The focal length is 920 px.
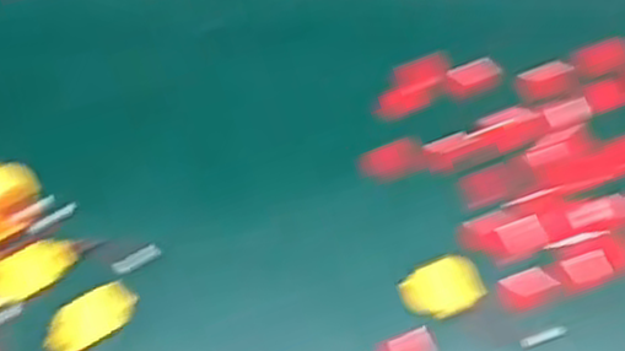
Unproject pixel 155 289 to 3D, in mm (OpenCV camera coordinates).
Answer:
(-64, 47, 379)

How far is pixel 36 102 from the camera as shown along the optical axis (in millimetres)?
406

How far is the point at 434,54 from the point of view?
1.407ft

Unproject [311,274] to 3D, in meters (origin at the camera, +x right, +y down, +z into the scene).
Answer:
(0.000, 0.042, 0.386)

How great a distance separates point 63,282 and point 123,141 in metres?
0.07

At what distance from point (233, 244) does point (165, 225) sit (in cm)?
3.0

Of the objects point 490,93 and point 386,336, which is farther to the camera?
point 490,93

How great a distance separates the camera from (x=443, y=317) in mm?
378

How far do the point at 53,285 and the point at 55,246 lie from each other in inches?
0.67

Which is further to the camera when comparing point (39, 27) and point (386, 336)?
point (39, 27)

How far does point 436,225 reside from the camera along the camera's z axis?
1.307 ft

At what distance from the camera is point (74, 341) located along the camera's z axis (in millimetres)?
370

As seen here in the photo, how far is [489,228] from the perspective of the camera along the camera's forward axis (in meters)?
0.40

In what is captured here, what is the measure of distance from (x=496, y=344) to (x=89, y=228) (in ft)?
0.58

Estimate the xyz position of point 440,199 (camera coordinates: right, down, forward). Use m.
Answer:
(0.057, 0.011, 0.403)

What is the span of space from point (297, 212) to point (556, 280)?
0.377 ft

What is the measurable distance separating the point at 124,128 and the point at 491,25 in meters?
0.18

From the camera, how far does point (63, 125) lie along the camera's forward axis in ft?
1.32

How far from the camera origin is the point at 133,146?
39.9 cm

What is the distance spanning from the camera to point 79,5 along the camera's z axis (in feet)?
1.36

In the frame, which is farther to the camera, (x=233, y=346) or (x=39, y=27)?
(x=39, y=27)
